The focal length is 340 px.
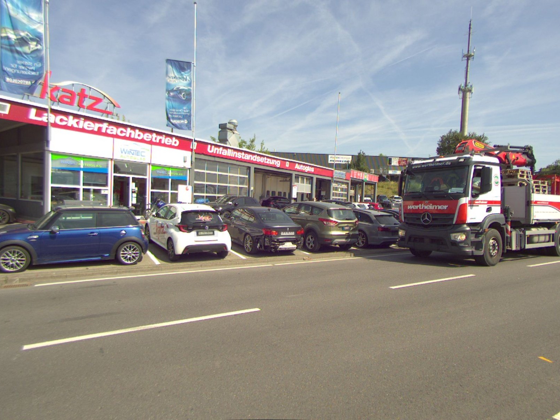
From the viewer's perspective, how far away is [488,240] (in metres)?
10.3

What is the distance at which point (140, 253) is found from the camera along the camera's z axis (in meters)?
9.70

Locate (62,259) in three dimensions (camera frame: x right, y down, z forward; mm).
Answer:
(-5274, 1152, 8163)

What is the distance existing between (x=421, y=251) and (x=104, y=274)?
10.4m

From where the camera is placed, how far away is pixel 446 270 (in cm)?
882

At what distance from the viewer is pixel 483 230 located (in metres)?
10.2

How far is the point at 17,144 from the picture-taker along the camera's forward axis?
1521 cm

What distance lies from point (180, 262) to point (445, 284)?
626 cm

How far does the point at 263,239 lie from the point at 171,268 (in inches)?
124

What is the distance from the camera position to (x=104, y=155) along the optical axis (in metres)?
15.7

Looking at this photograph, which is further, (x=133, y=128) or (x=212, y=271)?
(x=133, y=128)

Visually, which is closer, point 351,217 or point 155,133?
point 351,217

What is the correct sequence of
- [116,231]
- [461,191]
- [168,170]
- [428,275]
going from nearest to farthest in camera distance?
[428,275]
[116,231]
[461,191]
[168,170]

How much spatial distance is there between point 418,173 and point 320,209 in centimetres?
348

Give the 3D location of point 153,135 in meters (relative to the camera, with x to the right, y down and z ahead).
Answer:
(-6.64, -3.75, 17.82)

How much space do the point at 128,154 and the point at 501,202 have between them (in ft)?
51.1

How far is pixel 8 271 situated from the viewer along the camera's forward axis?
749cm

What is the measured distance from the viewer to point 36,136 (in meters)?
14.3

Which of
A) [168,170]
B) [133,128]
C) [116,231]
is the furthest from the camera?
[168,170]

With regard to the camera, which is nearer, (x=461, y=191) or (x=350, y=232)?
(x=461, y=191)

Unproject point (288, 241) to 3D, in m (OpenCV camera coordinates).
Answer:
(0.27, 0.97, 10.93)

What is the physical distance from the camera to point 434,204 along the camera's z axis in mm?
10987

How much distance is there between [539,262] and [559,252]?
3.47 meters
